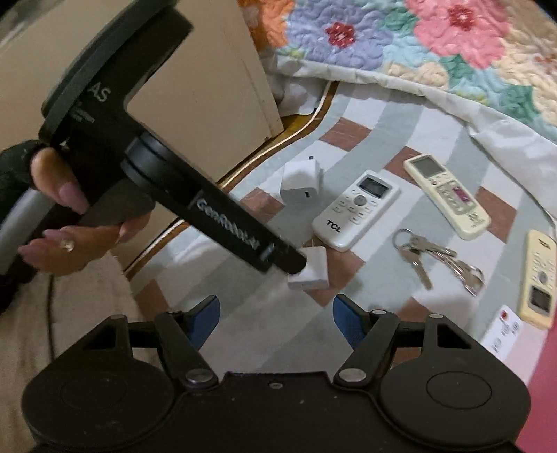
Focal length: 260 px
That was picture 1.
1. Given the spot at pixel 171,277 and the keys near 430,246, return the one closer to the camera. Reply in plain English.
Weighing the spot at pixel 171,277 against the keys near 430,246 for camera distance, the nearer is the keys near 430,246.
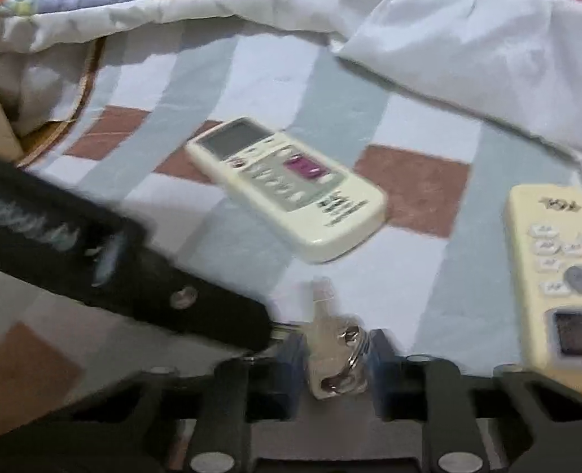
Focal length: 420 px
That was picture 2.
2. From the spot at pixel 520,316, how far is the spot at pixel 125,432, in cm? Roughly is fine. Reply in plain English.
The estimated distance from the spot at pixel 125,432 to the spot at pixel 520,316 is 16 cm.
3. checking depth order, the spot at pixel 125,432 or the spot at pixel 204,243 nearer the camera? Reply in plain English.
From the camera's viewpoint, the closer of the spot at pixel 125,432 and the spot at pixel 204,243 is the spot at pixel 125,432.
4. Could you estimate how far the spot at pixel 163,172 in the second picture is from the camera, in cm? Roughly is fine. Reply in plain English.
The distance between the lens and the spot at pixel 163,172 in the second picture is 28 cm.
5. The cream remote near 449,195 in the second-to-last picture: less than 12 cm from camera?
Nope.
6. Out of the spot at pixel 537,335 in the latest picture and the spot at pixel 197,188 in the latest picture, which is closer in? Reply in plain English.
The nearer to the camera, of the spot at pixel 537,335 in the latest picture and the spot at pixel 197,188 in the latest picture, is the spot at pixel 537,335 in the latest picture.
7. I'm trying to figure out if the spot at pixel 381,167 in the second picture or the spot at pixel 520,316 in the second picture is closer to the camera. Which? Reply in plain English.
Checking the spot at pixel 381,167 in the second picture against the spot at pixel 520,316 in the second picture, the one with less depth is the spot at pixel 520,316 in the second picture.
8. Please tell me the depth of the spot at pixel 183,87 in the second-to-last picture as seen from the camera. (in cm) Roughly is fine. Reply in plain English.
The spot at pixel 183,87 in the second-to-last picture appears at a camera distance of 30 cm.
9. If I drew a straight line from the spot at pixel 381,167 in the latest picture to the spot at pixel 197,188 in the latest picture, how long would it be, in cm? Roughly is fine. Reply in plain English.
From the spot at pixel 381,167 in the latest picture to the spot at pixel 197,188 in the latest picture it is 12 cm.
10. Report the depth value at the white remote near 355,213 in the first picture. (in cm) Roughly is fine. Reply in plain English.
The white remote near 355,213 in the first picture appears at a camera distance of 30 cm.
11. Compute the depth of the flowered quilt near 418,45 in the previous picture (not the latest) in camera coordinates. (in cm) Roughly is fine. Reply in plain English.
The photo places the flowered quilt near 418,45 in the previous picture (not the latest) at a depth of 25 cm.
